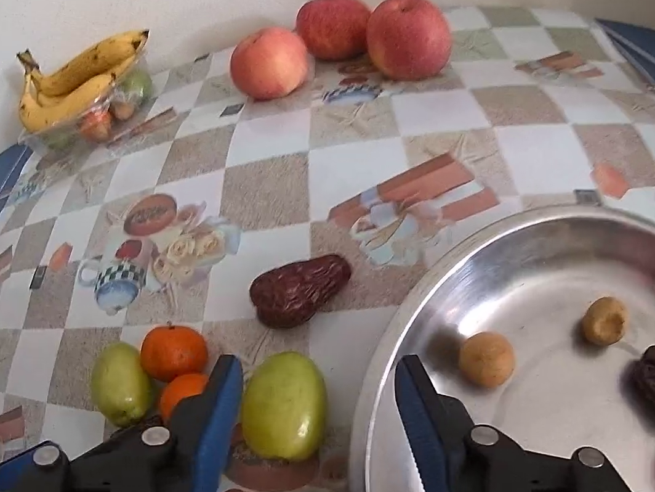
1. To swap the places of the dark wrinkled date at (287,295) and the orange at (171,351), which way in the image must the orange at (171,351) move, left or right? Return JSON.
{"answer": "right"}
2. Suppose the robot spins its wrist half a turn around the camera's viewing axis. Would the orange at (171,351) then appear right or left of the dark wrinkled date? Return JSON.
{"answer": "right"}
